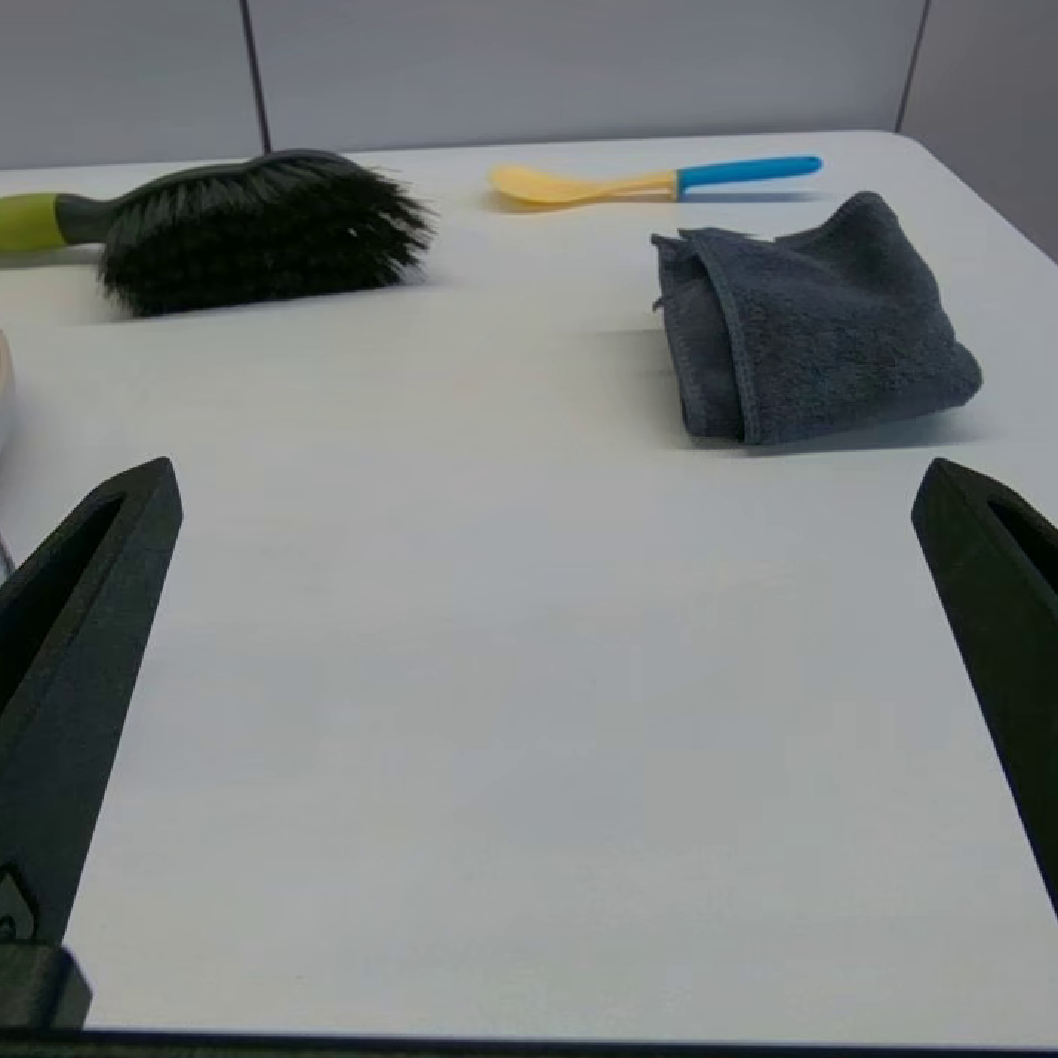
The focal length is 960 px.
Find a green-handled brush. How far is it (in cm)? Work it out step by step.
Location: (285, 225)
Edges: (136, 189), (151, 314)
Span in pixels = √((151 − 136)² + (314 − 189)²) = 126 px
Real span ≈ 6.1 cm
Distance from the camera = focal length × real span / span in pixels = 960 × 6.1 / 126 = 46.5 cm
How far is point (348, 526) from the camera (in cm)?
34.7
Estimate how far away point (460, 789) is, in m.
0.26
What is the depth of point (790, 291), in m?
0.35
